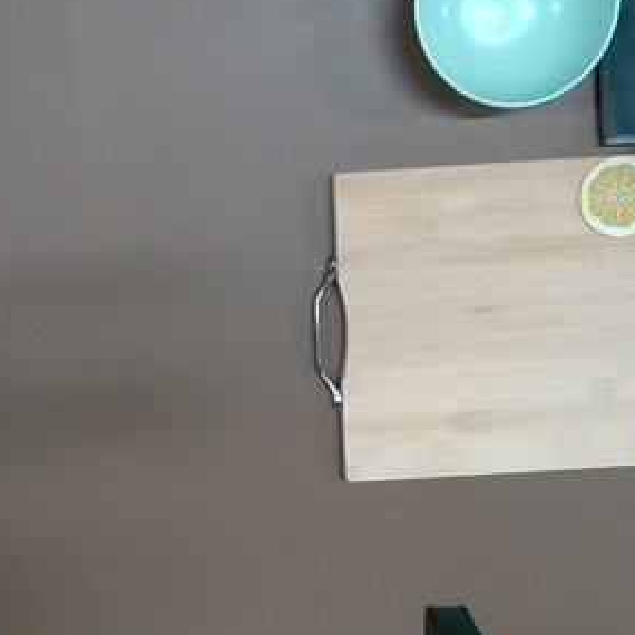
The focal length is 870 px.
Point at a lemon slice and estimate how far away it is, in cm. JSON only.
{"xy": [618, 199], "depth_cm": 61.9}
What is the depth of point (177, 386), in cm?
66.1
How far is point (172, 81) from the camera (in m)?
0.616
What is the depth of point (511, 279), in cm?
63.4
